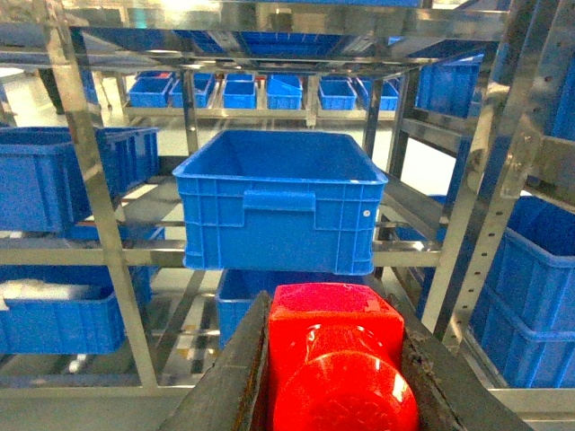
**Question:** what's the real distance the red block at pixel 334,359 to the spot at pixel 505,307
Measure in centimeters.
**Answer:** 90.4

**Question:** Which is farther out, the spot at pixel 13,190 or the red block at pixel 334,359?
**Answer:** spot at pixel 13,190

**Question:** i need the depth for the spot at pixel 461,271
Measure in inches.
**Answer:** 29.7

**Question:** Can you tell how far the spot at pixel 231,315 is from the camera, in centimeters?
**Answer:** 92.8

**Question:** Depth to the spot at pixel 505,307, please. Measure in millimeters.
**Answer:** 818

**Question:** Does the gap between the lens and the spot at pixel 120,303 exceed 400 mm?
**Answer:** Yes

